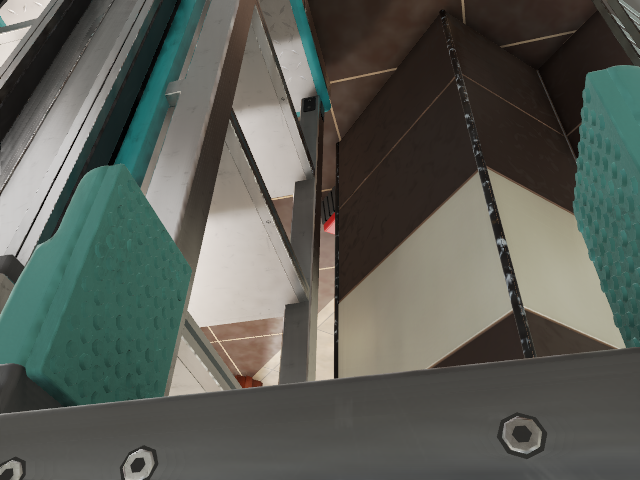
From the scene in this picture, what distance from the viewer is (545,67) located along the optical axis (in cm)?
123.6

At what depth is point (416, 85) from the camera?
1.139 meters

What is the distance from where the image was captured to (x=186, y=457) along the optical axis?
0.067 m

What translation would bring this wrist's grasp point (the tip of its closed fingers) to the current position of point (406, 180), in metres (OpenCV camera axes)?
(0.146, -0.094, 0.896)

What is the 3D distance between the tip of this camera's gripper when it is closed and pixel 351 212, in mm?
1061

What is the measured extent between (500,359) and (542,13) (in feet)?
2.681

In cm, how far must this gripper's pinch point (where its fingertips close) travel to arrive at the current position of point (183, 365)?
34.5

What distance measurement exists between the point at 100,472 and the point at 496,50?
1259mm

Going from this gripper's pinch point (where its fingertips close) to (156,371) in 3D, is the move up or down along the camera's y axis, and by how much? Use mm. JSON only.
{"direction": "down", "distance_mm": 41}

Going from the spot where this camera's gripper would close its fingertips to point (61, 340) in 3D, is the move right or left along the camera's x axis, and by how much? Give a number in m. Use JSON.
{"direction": "left", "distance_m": 0.051}

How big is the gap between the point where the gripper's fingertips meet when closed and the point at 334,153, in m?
1.328

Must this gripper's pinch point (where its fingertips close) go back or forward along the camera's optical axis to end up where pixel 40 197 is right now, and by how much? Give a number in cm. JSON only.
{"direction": "forward", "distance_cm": 30.2}

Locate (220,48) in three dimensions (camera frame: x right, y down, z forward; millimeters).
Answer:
(-104, -200, 605)

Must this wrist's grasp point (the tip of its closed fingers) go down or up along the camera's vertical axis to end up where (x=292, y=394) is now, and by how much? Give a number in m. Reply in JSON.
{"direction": "down", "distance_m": 0.030}

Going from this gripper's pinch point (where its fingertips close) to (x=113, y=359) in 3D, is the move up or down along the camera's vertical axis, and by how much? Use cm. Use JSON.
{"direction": "down", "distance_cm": 3.5}

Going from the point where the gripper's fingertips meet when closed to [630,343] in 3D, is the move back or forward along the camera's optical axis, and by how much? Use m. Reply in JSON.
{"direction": "back", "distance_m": 0.024}

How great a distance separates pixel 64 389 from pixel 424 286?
78.2cm

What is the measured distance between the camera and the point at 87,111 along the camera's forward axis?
0.507 m

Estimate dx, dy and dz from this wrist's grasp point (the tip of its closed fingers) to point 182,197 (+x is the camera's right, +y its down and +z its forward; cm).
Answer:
(-11.5, -2.1, 31.9)

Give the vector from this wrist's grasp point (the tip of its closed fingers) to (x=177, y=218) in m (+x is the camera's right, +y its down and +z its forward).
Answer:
(-0.115, -0.004, 0.303)
